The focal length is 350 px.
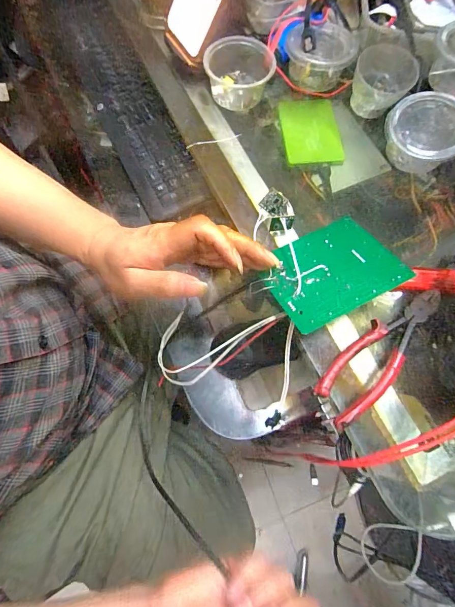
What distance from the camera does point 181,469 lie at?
1.746 ft

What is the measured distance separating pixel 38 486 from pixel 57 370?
182 mm

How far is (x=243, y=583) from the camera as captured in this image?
0.960 feet

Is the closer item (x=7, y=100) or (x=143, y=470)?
(x=143, y=470)

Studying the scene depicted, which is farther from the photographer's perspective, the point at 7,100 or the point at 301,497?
the point at 301,497

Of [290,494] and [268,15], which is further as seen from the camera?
[290,494]

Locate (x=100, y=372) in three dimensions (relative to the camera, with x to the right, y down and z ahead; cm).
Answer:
(-17.7, 9.5, 48.6)

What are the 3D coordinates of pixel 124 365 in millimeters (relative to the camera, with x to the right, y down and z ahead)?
(-147, 86, 495)

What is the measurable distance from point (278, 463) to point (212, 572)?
808mm

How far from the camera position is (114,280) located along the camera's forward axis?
0.32 metres

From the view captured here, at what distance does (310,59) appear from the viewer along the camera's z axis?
1.270 feet

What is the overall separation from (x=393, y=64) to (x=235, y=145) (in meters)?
0.20

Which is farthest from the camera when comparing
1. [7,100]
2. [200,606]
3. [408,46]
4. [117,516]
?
[7,100]

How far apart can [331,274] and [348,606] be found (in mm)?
988

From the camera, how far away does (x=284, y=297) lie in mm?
314

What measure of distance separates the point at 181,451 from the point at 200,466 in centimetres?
4.0

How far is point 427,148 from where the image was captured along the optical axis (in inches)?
14.21

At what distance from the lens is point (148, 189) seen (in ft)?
1.65

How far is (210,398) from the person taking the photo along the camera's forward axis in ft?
1.41

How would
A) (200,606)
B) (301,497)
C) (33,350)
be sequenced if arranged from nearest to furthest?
(200,606) < (33,350) < (301,497)

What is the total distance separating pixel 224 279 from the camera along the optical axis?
0.47m

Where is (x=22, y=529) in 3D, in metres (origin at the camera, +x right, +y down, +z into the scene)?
(-0.242, 0.266, 0.413)

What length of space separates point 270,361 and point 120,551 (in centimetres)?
30.5
